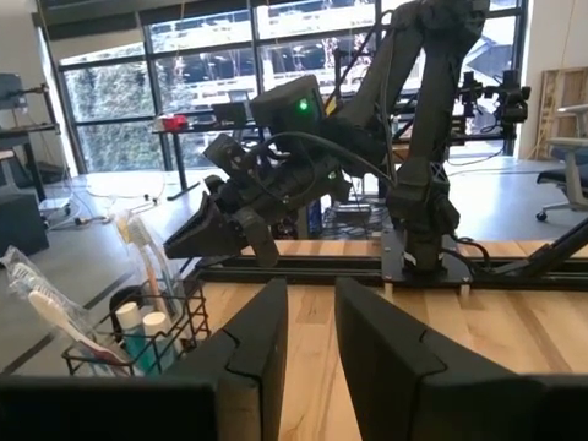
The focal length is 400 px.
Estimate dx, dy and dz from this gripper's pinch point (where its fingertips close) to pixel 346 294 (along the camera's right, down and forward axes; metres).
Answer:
(0.006, -0.003, -0.016)

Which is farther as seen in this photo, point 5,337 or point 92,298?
point 92,298

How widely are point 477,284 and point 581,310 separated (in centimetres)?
12.2

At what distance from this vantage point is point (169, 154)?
4959 millimetres

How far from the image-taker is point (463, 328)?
1.611 ft

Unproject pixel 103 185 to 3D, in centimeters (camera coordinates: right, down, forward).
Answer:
(-242.4, -44.4, 493.8)

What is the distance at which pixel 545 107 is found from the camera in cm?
381.2

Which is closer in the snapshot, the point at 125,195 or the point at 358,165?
the point at 358,165

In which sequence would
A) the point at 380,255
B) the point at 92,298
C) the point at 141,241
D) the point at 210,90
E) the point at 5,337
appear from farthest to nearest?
the point at 210,90 → the point at 92,298 → the point at 5,337 → the point at 380,255 → the point at 141,241

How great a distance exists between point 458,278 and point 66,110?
569.5 centimetres

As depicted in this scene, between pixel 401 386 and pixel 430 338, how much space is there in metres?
0.011

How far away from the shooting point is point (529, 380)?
0.123 feet

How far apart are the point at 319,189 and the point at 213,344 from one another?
14.97 inches

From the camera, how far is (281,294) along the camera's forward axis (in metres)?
0.093

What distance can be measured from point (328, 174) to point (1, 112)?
439.8 centimetres

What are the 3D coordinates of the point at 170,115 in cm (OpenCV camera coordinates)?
(-147.2, -125.0, 468.4)

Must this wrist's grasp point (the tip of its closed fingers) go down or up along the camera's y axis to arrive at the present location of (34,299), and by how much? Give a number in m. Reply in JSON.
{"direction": "down", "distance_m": 0.039}

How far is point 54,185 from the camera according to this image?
15.736 feet

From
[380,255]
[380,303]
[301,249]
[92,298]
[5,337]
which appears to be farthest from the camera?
[92,298]

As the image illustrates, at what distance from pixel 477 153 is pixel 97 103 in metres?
4.588

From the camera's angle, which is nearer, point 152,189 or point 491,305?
point 491,305

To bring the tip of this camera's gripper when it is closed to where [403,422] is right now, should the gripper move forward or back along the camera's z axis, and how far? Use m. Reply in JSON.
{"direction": "back", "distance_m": 0.046}

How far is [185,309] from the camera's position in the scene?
0.428 metres

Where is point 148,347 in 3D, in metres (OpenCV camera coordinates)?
(-0.138, 0.121, 0.370)

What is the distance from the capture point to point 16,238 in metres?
3.131

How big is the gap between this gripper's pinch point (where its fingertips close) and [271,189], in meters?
0.314

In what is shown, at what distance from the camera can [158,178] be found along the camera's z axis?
16.238 feet
